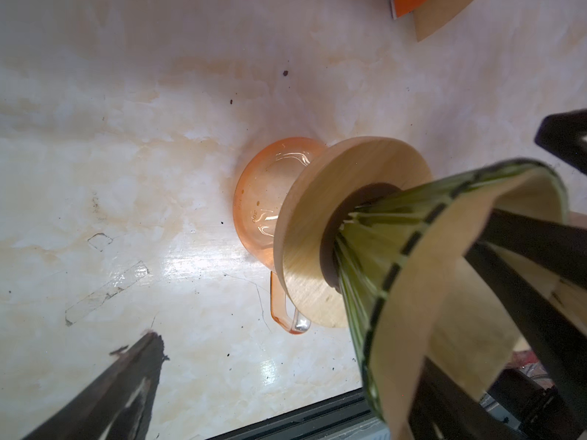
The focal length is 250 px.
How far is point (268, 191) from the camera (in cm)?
21.2
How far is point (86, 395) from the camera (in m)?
0.063
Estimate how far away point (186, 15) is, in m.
0.159
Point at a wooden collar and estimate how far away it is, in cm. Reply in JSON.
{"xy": [310, 212], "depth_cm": 11.3}
